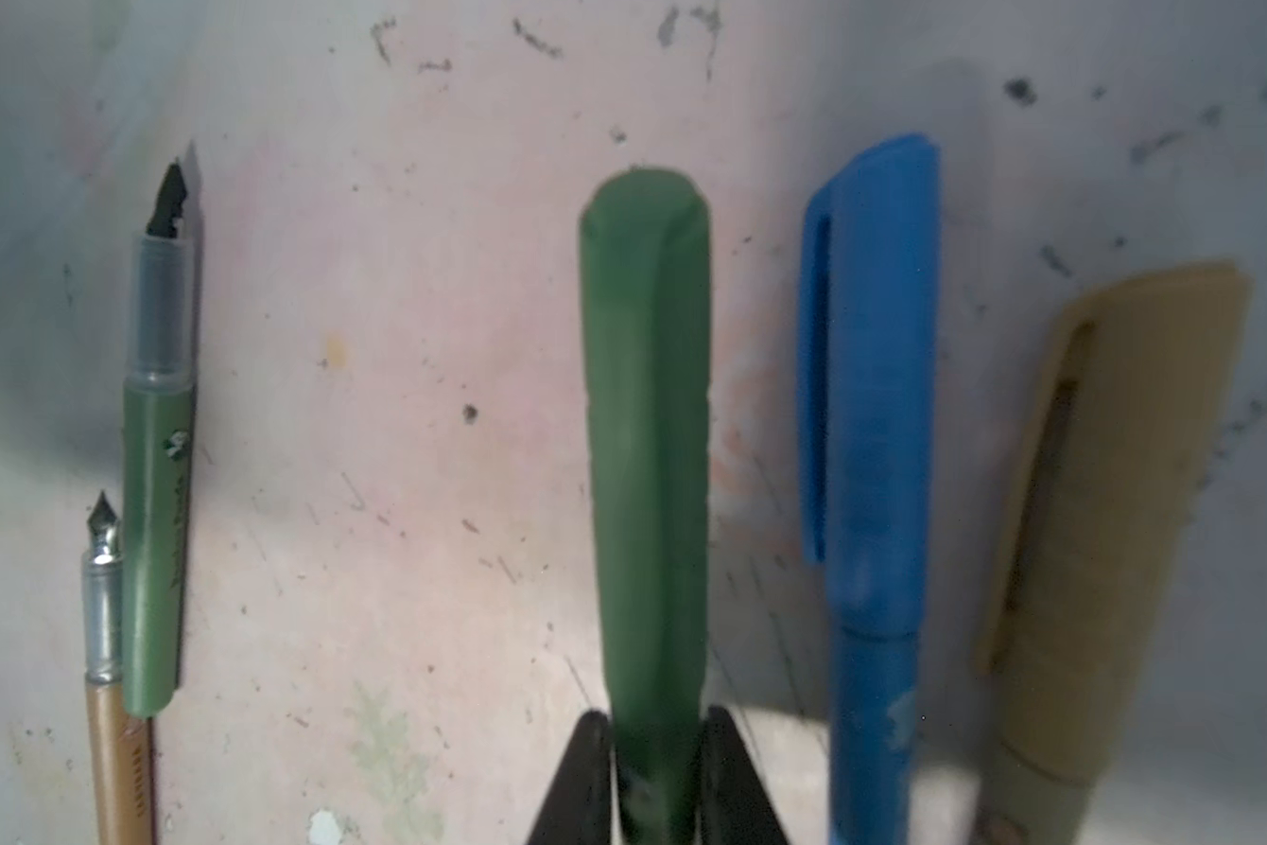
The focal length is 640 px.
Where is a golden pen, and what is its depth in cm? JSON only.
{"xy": [1162, 396], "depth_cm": 6.9}
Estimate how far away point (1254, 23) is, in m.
0.071
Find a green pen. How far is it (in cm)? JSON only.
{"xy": [160, 348], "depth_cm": 13.6}
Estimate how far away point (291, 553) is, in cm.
14.0
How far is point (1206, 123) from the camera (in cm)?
7.4
